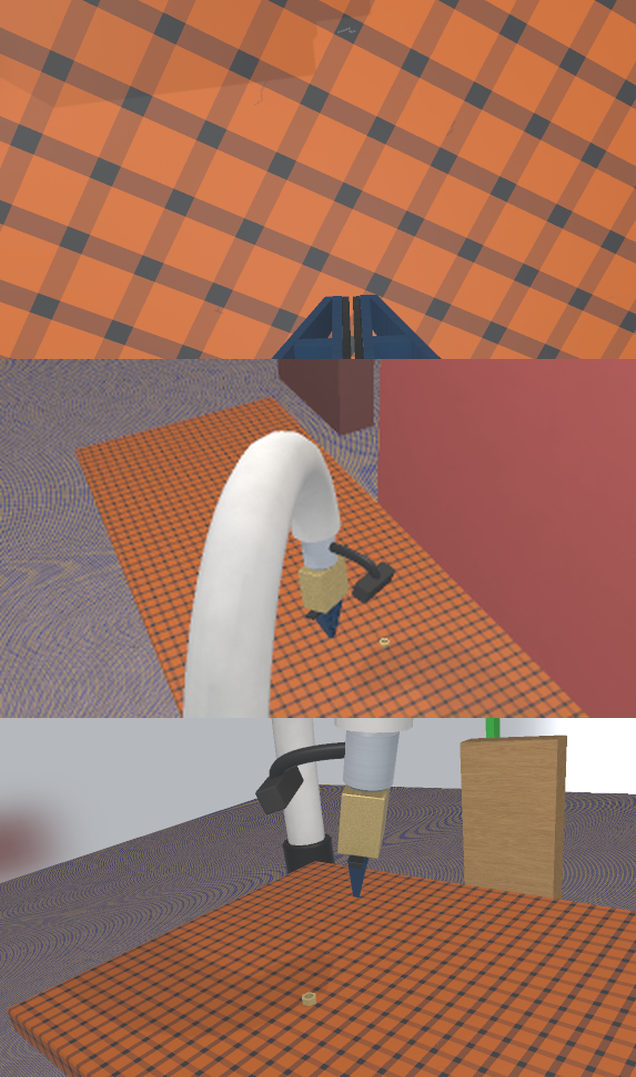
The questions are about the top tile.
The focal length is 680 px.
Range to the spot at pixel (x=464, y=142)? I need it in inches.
7.5 in.
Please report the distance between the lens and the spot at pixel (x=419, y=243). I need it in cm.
19.7 cm, roughly.
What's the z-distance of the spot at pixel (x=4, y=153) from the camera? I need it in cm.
Approximately 17.7 cm.
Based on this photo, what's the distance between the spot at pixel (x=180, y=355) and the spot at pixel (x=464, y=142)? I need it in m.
About 0.102 m, straight-line.
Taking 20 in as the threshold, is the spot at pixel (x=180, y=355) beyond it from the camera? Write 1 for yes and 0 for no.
0
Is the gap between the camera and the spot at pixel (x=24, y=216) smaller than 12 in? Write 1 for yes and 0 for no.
1
